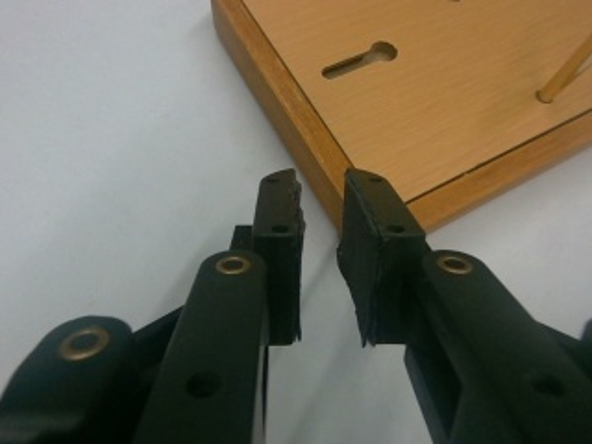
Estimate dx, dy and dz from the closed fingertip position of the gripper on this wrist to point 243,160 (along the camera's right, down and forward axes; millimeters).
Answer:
(-24, -18, 40)

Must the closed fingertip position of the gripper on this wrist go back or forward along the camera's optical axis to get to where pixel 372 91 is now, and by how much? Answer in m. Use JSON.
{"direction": "forward", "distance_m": 0.030}

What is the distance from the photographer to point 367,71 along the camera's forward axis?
0.140 meters

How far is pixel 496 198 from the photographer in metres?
0.150

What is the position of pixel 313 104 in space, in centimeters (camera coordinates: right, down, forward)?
(0.6, -3.9, 13.3)

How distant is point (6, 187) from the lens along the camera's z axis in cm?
13.6

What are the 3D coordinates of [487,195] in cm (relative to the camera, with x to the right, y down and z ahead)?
(6.0, -0.8, 12.6)

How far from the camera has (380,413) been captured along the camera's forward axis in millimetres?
118

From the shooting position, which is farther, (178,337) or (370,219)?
(370,219)

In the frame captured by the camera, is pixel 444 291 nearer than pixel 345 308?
Yes

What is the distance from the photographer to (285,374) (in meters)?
0.121

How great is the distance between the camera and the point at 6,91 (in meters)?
0.151

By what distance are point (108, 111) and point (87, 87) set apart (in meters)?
0.015

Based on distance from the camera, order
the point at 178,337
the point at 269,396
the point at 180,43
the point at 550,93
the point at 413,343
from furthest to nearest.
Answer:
1. the point at 180,43
2. the point at 550,93
3. the point at 269,396
4. the point at 413,343
5. the point at 178,337

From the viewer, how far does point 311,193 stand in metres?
0.139

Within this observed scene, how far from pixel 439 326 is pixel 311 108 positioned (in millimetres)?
88

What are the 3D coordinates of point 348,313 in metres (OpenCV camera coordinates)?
(0.017, 0.030, 0.129)

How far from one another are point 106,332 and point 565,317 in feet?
0.460

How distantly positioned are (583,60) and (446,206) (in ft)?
0.192

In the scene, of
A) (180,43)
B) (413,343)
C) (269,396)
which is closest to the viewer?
(413,343)

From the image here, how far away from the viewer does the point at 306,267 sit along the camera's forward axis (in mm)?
134

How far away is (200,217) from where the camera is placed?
138mm

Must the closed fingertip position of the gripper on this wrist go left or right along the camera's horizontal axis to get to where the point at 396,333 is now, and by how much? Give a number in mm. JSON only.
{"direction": "right", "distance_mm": 18}

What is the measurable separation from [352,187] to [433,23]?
0.313 feet

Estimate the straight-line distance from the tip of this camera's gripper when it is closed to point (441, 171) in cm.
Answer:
4.5

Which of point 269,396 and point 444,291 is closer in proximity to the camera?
point 444,291
